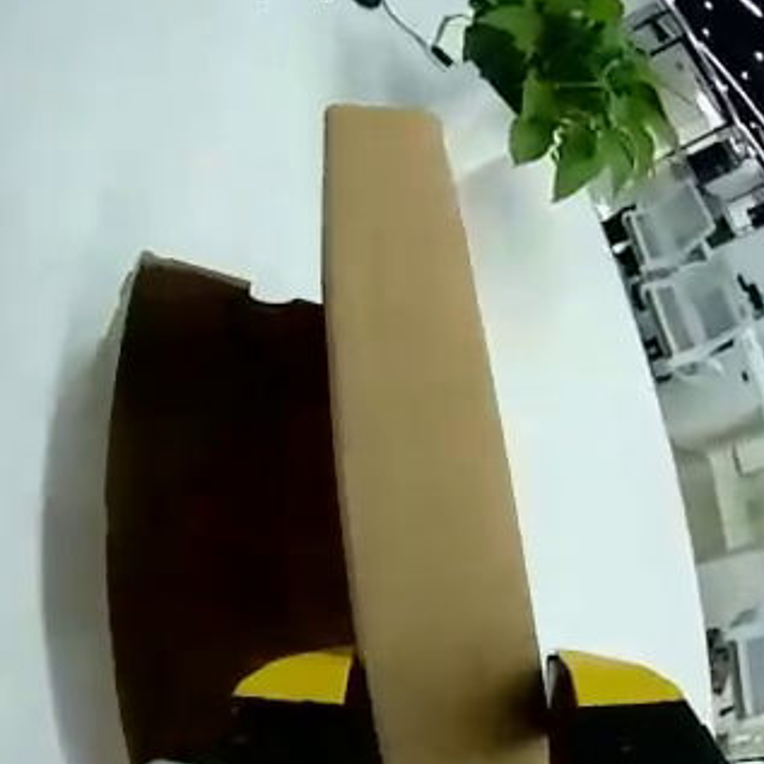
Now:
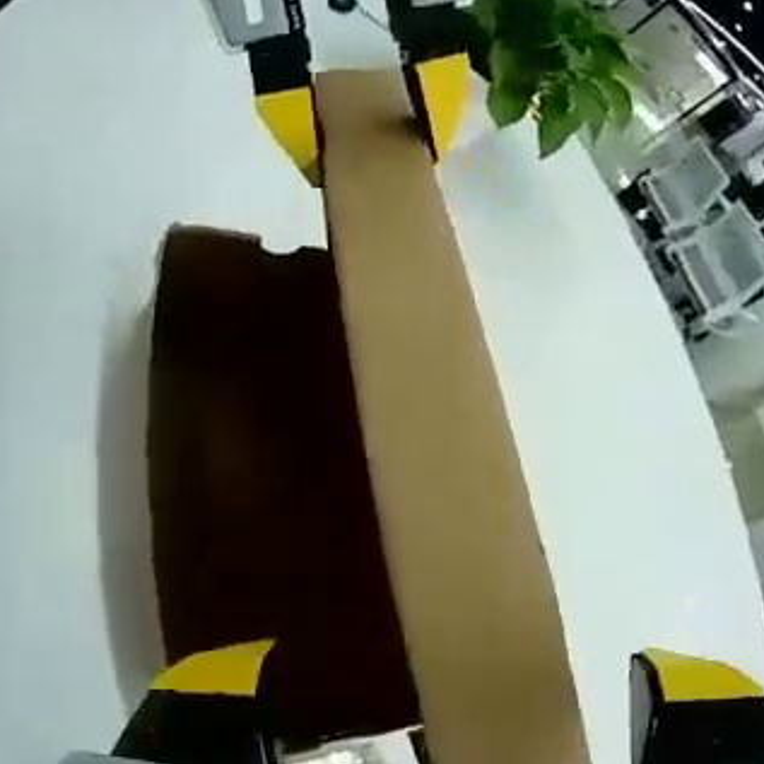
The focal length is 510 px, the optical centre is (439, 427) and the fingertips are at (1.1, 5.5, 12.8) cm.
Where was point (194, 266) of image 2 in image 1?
[168, 304]
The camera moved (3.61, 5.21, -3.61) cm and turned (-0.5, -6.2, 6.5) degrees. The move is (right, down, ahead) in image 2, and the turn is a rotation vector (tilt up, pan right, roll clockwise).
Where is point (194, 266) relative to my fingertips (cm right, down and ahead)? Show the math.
Match in image 1: (168, 304)
Lens distortion: too large to triangulate
Depth ≈ 25.1 cm
Right of the camera ≈ -13.8 cm
Down from the camera ≈ -9.0 cm
Offset = (right, down, depth) − fingertips = (-13.8, -9.0, 25.1) − (1.1, 5.5, 12.8) = (-14.9, -14.5, 12.3) cm
If I closed now, would that point be between the fingertips? no
